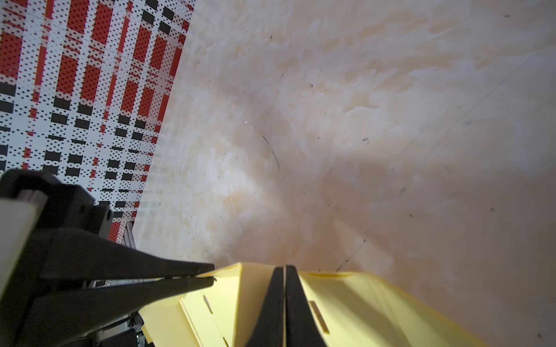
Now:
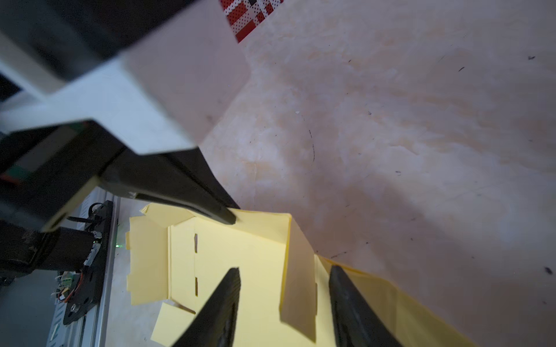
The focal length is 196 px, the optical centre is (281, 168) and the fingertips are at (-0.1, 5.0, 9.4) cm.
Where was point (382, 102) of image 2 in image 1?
[319, 65]
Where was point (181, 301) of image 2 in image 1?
out of view
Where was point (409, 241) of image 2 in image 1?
[409, 218]
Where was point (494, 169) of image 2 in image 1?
[474, 79]
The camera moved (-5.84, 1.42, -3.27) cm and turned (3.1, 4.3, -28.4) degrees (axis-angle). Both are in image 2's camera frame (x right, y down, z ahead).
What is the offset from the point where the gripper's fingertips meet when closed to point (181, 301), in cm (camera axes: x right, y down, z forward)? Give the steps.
Match in image 1: out of view, so can't triangulate
Depth ~ 22.1 cm
Right of the camera ~ -11.4 cm
Down from the camera ~ 14.1 cm
From the fingertips = (right, down, depth) - fingertips = (-11.4, 14.1, 22.1) - (-0.1, 5.0, 9.4) = (-11.3, 9.1, 12.7) cm
Between the fingers? no
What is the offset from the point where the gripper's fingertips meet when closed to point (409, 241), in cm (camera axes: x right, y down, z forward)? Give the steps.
Match in image 1: (409, 218)
Lens distortion: small
Without the rotation = (409, 218) rotated by (-3.1, -4.3, 28.4) degrees = (352, 278)
Parallax in x = 352 - 409 = -57 px
Pixels from centre = 352 - 281 = 71 px
Depth = (focal length * move right - pixels from centre * move ahead) / parallax = (196 * (-5.84) - 71 * (-3.27)) / (-57) = (-1144.64 - (-232.17)) / (-57) = -912.47 / (-57) = 16.0 cm
Right of the camera ~ 10.5 cm
Down from the camera ~ 5.5 cm
From the fingertips = (right, down, depth) - fingertips = (10.5, 5.5, 16.0) - (-0.1, 5.0, 9.4) = (10.6, 0.5, 6.6) cm
Between the fingers? no
